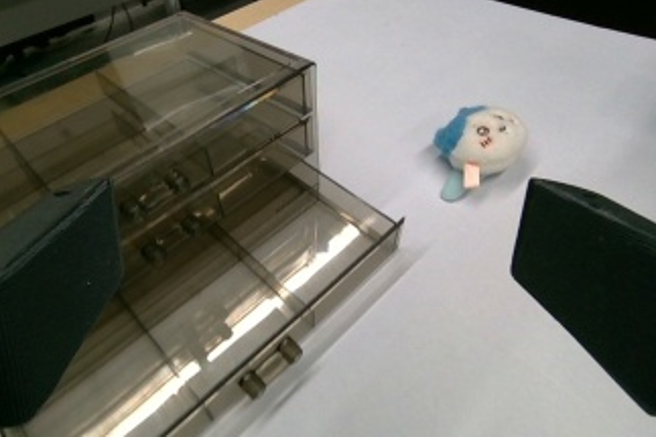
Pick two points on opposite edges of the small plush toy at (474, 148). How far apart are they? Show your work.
True size ~ 4.9 cm
Endpoints: (455, 117), (491, 174)
Size in pixels = sqrt((491 - 455)**2 + (174 - 117)**2) = 67 px
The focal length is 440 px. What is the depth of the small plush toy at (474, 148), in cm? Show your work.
Distance = focal length * true size / size in pixels = 440 * 4.9 / 67 = 32.2 cm
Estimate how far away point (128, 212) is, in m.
0.203
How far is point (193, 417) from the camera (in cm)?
20.2
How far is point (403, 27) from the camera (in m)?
0.498
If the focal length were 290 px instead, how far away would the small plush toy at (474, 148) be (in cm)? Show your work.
Distance = focal length * true size / size in pixels = 290 * 4.9 / 67 = 21.2 cm
